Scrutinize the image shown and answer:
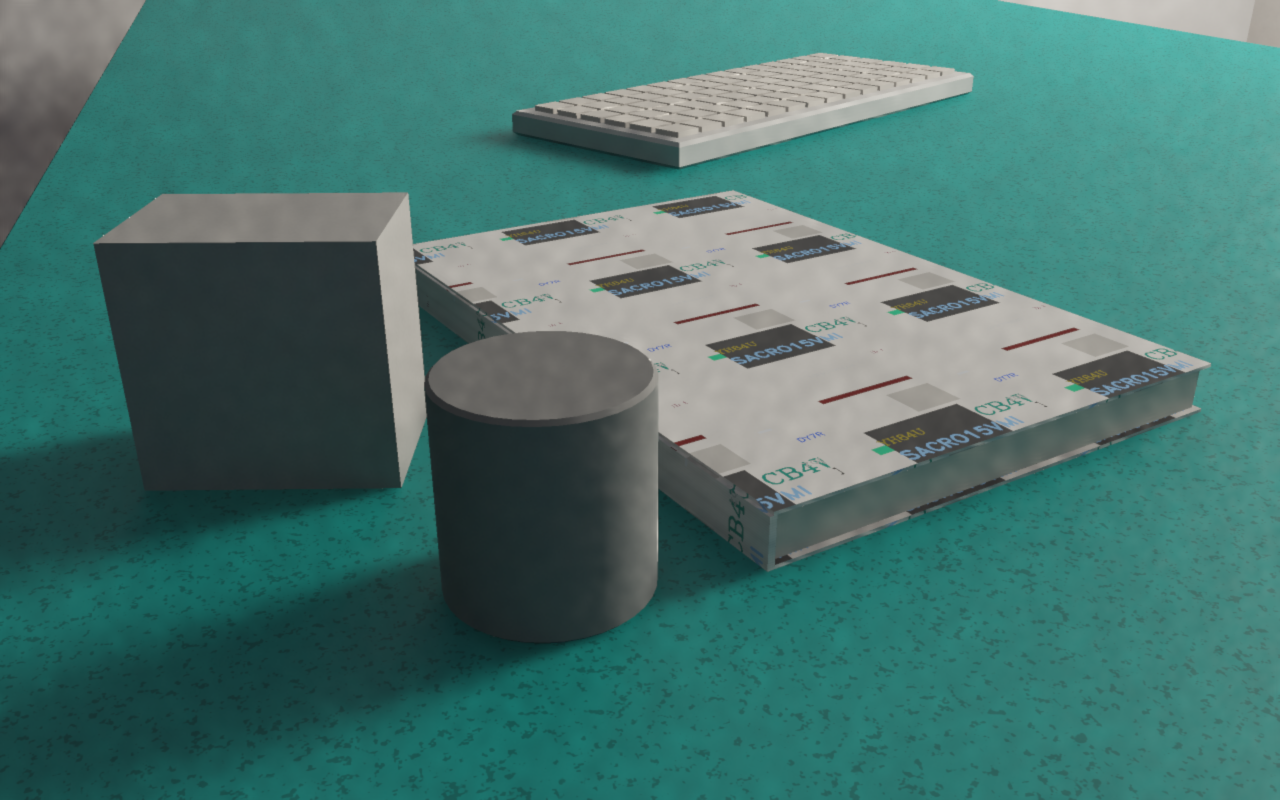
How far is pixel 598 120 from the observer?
63.6 centimetres

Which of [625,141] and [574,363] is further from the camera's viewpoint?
[625,141]

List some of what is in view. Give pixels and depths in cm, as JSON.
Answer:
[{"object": "block", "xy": [268, 339], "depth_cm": 27.3}, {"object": "keyboard", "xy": [738, 108], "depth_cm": 65.9}]

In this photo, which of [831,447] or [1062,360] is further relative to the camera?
[1062,360]

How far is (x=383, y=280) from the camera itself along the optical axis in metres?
0.271

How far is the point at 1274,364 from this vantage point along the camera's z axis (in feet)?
1.184

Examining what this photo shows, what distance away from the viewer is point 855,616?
24.0 cm

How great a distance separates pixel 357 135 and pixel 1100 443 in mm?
494

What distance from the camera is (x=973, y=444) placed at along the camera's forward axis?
0.914 feet

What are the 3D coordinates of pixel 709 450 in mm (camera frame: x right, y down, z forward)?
(17, 12, 276)

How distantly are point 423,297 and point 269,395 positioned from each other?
132mm

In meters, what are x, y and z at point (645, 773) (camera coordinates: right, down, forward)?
(0.001, 0.064, 0.199)

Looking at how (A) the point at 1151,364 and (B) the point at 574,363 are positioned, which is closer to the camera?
(B) the point at 574,363

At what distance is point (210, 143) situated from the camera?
2.154 ft

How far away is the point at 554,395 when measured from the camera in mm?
221

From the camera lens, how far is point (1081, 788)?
195 mm

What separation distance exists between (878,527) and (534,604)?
8.9 centimetres

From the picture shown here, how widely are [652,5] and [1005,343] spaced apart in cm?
106.7
